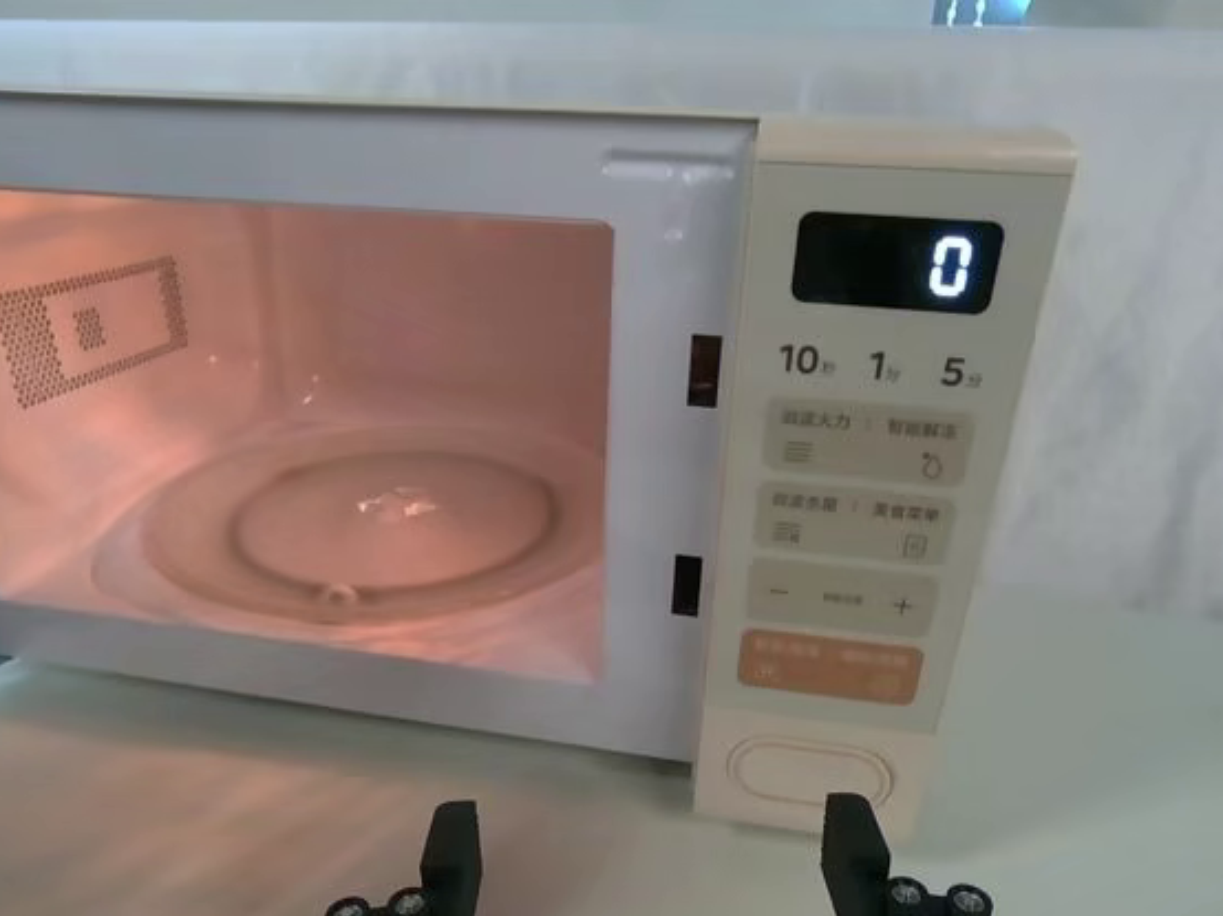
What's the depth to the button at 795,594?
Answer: 12.3 inches
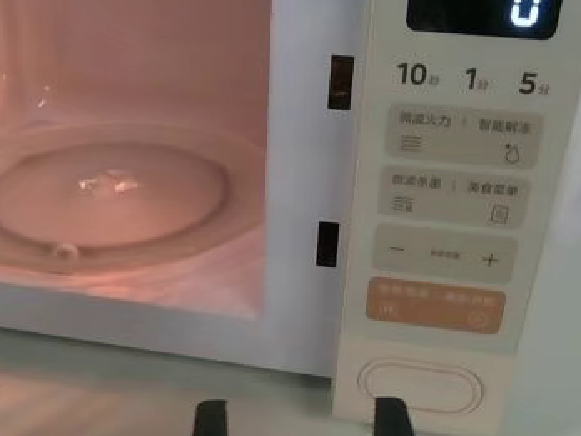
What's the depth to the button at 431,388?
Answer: 13.7 inches
